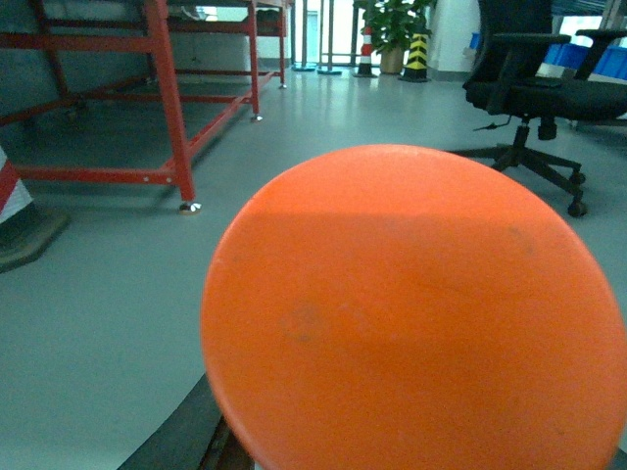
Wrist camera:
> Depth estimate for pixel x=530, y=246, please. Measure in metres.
Around 0.068 m
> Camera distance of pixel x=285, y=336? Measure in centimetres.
Around 6.2 cm
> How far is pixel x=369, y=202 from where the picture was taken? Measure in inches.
Around 2.9 in
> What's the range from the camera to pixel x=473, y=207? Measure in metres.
Around 0.072 m
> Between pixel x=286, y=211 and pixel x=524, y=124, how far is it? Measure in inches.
Around 73.2 in
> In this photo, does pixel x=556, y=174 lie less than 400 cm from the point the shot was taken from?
Yes
